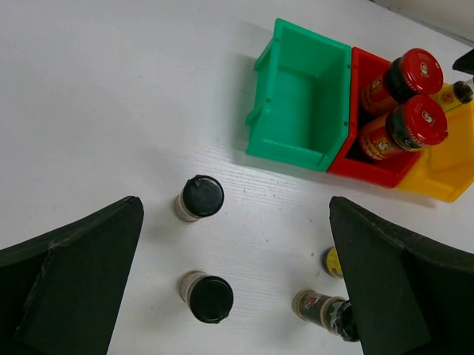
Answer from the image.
Where's the red cap at <423, 76> relative to the claw, left or right?
Answer: right
In the approach direction, what's the distance between the fingertips and the red-capped jar at <416, 126>? I need it in cm.
Answer: ~18.6 cm
Is the red-capped jar at <416, 126> leftward or rightward of the gripper?
Answer: right
how far forward along the gripper's pointing direction is the red cap at <423, 76> relative to the finger tips
I need it in cm.
Answer: ~25.4 cm
How far apart are the jaw tips and the green plastic bin at <297, 120>? I need it in cm.
Answer: ~34.6 cm
